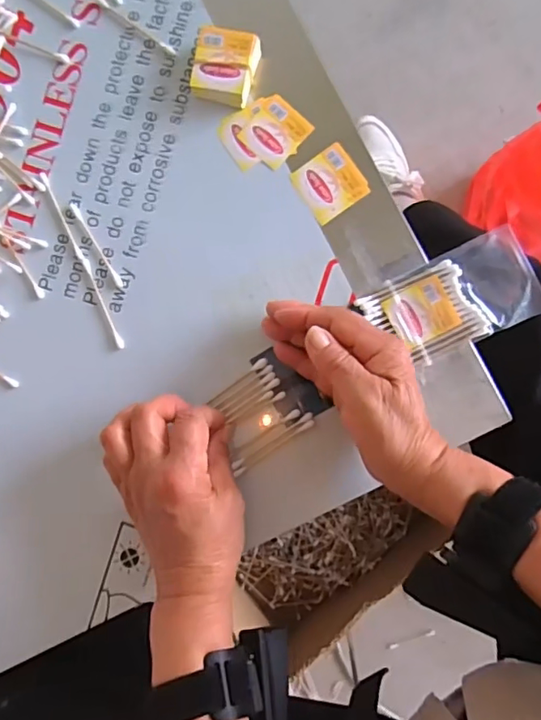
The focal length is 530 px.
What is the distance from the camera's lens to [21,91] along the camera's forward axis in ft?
1.344

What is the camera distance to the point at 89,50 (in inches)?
15.99

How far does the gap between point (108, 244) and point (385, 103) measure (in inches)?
24.34

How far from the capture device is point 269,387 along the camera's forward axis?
388mm

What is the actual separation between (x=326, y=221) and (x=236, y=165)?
0.264ft

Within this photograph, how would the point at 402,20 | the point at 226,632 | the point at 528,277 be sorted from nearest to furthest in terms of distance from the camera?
the point at 226,632
the point at 528,277
the point at 402,20

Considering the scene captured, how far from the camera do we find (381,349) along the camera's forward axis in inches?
12.72

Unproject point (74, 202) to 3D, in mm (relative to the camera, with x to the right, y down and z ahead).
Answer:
(-149, -119, 404)

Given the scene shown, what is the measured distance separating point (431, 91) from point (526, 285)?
58.0 centimetres

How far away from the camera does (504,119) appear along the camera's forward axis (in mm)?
823

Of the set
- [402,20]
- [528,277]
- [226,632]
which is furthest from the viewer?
[402,20]

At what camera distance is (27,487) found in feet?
1.321

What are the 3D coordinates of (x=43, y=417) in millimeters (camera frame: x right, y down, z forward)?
(-171, 43, 401)

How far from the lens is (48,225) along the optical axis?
0.407 m

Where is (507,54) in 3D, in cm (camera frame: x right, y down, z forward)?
(37.1, -47.8, 83.4)

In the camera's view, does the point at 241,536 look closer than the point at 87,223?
Yes

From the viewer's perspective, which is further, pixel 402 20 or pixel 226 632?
pixel 402 20

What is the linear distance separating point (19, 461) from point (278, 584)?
511mm

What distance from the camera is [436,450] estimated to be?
316 mm

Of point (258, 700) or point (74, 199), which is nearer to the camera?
point (258, 700)

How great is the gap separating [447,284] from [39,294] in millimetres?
302

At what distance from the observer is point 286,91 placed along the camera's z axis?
398mm

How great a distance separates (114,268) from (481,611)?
33.3 cm
